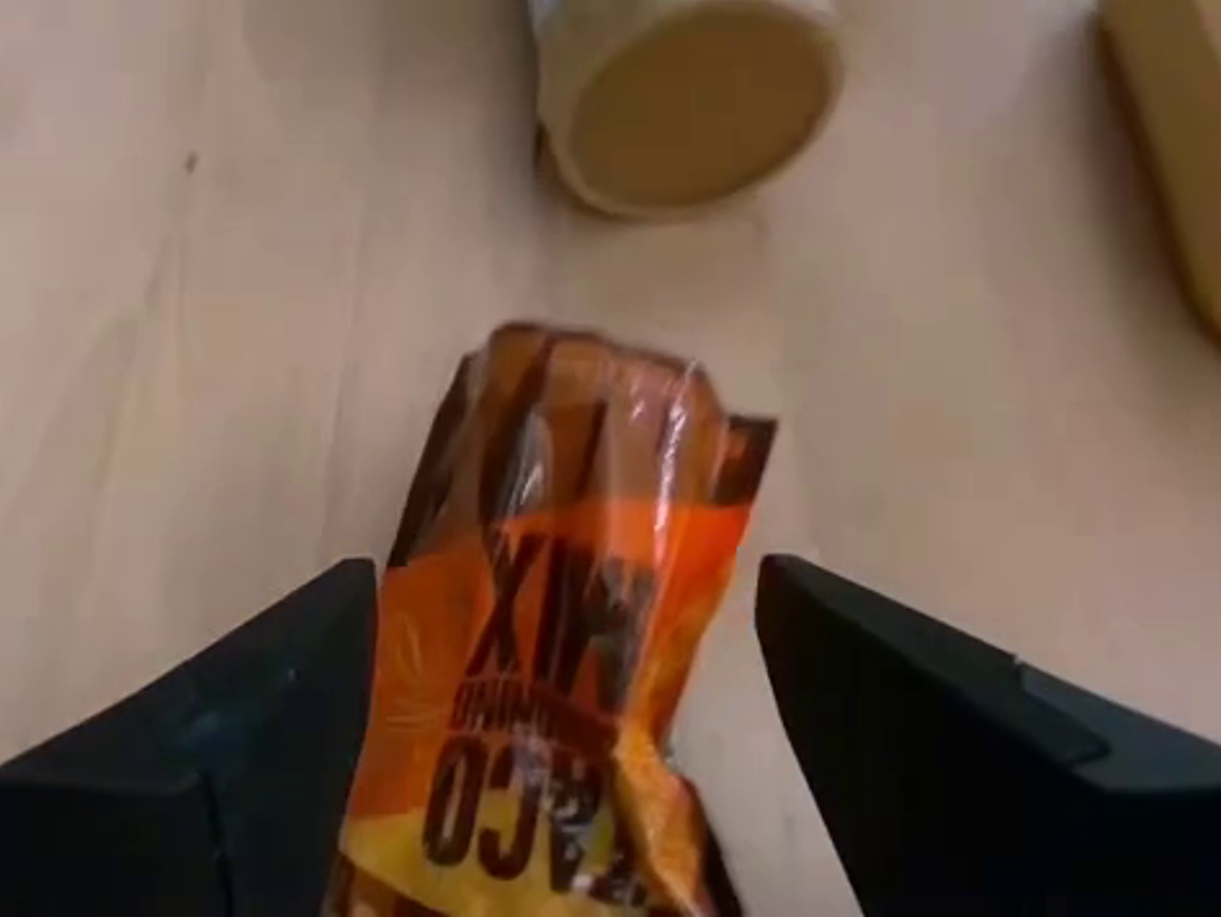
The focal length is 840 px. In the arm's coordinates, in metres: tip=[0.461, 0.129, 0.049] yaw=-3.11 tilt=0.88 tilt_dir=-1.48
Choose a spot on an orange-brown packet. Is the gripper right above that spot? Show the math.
Orange-brown packet: at (521, 810)
Where the gripper would land: (567, 644)
Gap right in the picture ~ -0.008 m
Gap up in the picture ~ -0.023 m
Picture right, in the arm's axes = (cos(yaw), sin(yaw)) = (cos(-3.11), sin(-3.11)) = (-1.000, -0.032)
Picture up, in the arm's axes = (-sin(yaw), cos(yaw)) = (0.032, -1.000)
Move = gap right * picture right + gap up * picture up = -0.008 * (-1.000, -0.032) + (-0.023) * (0.032, -1.000) = (0.007, 0.023) m
New position = tip + move = (0.461, 0.129) + (0.007, 0.023) = (0.468, 0.152) m
Distance to move = sqrt(0.007**2 + 0.023**2) = 0.024 m
Lined up (within 0.02 m)? 0.024 >= 0.02, so no
